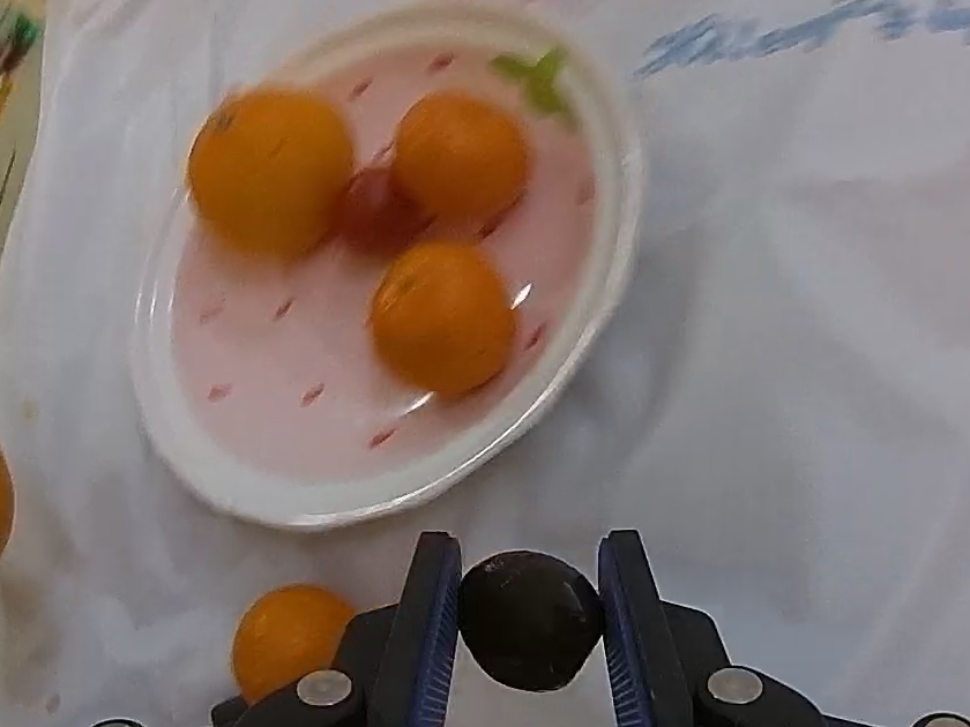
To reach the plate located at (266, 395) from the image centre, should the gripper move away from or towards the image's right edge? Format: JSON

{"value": "away from"}

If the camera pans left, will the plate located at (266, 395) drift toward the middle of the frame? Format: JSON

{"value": "yes"}

